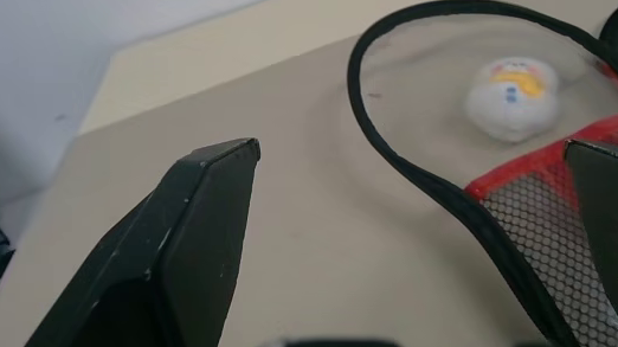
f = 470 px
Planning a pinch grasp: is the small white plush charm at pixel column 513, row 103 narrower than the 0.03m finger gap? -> No
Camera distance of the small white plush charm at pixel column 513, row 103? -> 25.6cm
